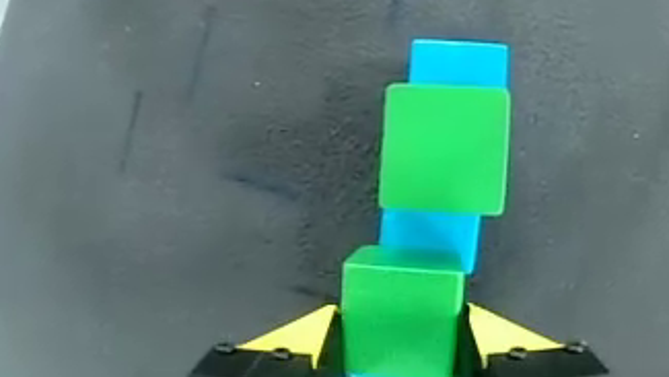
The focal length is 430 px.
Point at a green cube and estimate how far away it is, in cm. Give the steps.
Location: (445, 132)
Endpoints: (384, 144), (507, 152)
Size in pixels = √((507 − 384)² + (152 − 144)²) = 123 px
Real size ≈ 3.0 cm
Depth = focal length × real size / size in pixels = 430 × 3.0 / 123 = 10.5 cm
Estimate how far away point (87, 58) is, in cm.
19.1
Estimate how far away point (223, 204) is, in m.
0.174
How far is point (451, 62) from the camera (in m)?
0.133
